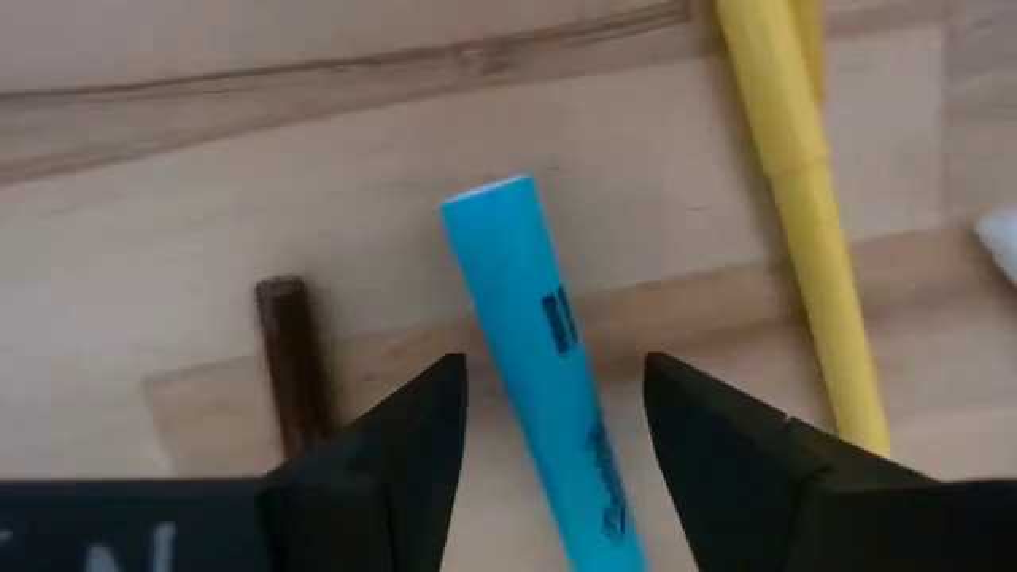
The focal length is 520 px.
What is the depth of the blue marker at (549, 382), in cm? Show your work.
Physical size ≈ 1.6 cm
Endpoints: (509, 395), (590, 370)
Size in pixels = sqrt((590 - 509)^2 + (395 - 370)^2) = 85 px
Depth = focal length * physical size / size in pixels = 520 * 1.6 / 85 = 9.8 cm
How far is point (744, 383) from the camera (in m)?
0.118
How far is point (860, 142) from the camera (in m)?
0.106
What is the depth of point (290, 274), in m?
0.104
